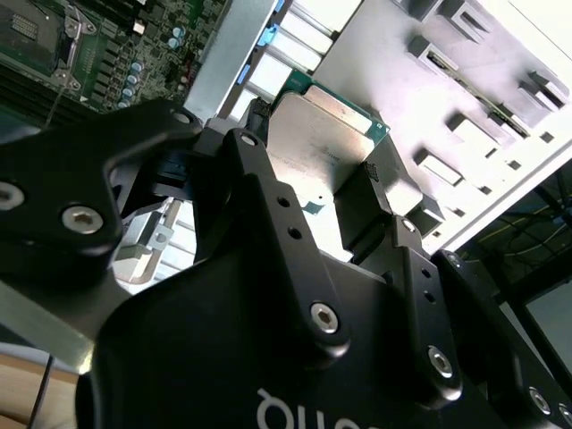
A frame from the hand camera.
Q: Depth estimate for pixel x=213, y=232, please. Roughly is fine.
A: 10 centimetres.
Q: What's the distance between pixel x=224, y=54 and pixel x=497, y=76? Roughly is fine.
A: 28 centimetres.
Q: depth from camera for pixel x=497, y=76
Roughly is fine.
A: 33 centimetres.
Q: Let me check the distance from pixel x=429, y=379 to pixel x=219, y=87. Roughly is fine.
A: 15 centimetres.
